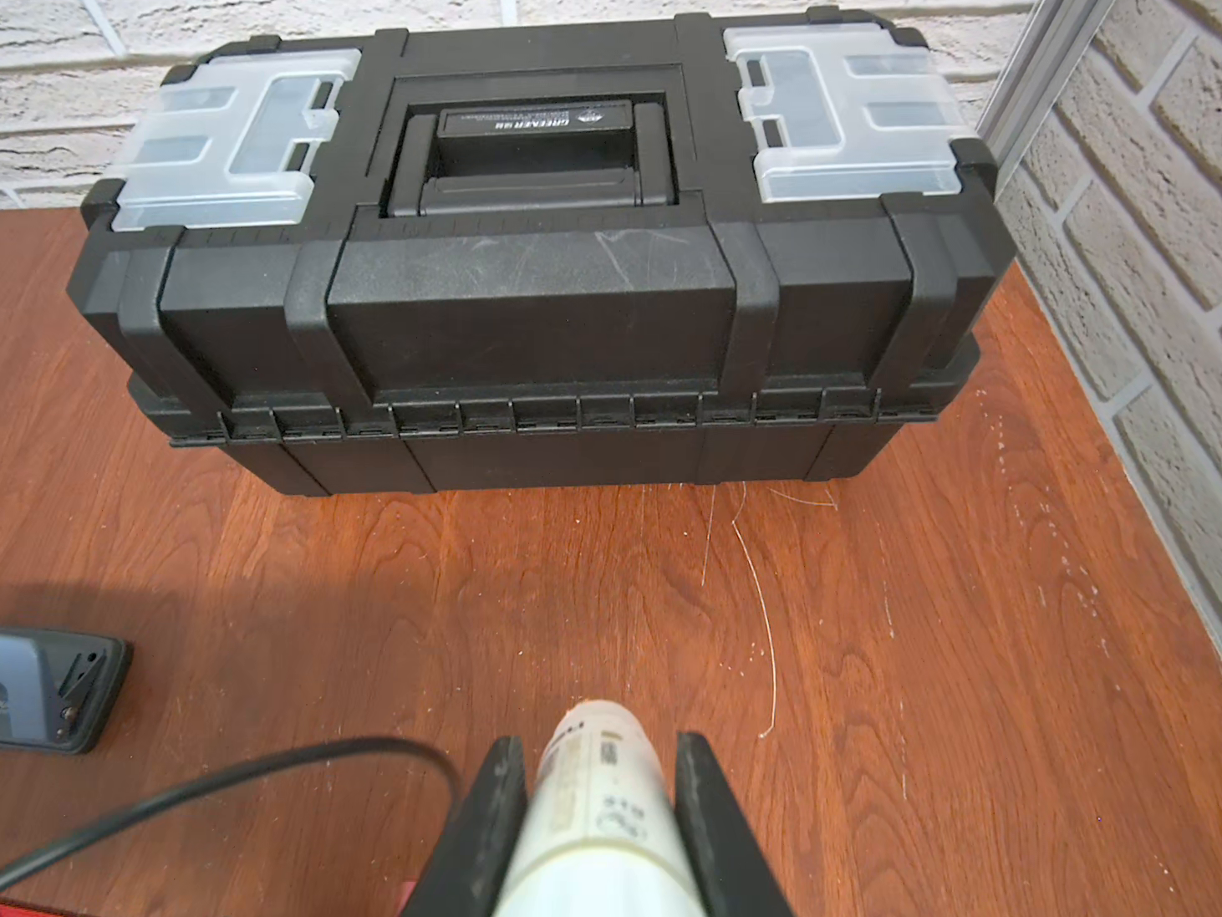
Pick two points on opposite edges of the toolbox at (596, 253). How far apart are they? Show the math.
Real span ≈ 38.2 cm
Opposite edges: (72, 278), (1008, 235)
Apparent span = √((1008 - 72)² + (278 - 235)²) = 937 px
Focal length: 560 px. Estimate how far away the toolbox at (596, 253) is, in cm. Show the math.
Depth = focal length · real span / apparent span = 560 · 38.2 / 937 = 22.8 cm
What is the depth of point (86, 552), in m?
0.36
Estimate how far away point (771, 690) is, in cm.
30.5
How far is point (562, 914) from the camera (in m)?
0.05
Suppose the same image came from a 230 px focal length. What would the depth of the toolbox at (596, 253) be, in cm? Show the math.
Depth = focal length · real span / apparent span = 230 · 38.2 / 937 = 9.4 cm
